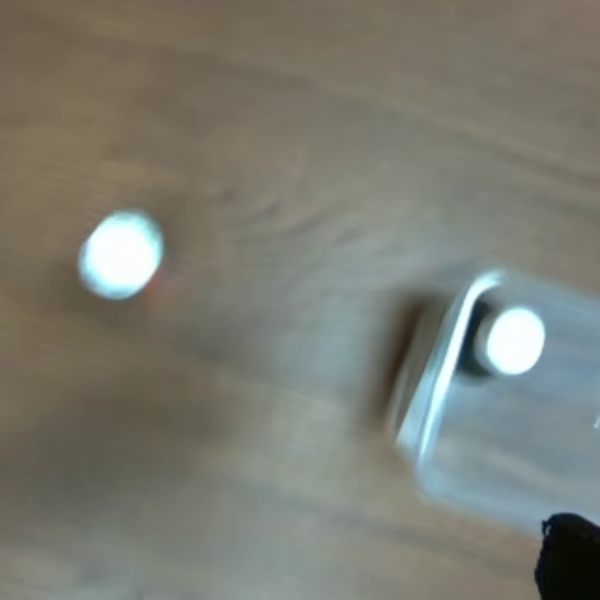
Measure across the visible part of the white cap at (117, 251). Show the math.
Real span: about 3.3 cm
Edges: (94, 233), (150, 277)
Apparent span = sqrt((150 - 94)^2 + (277 - 233)^2) = 71 px
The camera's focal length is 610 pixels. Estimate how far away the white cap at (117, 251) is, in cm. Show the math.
Depth = focal length * real span / apparent span = 610 * 3.3 / 71 = 28.4 cm
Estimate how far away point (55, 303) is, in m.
0.41
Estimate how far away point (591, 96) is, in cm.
44.3
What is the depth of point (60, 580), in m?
0.41
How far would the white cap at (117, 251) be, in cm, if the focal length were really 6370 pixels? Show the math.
Depth = focal length * real span / apparent span = 6370 * 3.3 / 71 = 296.1 cm
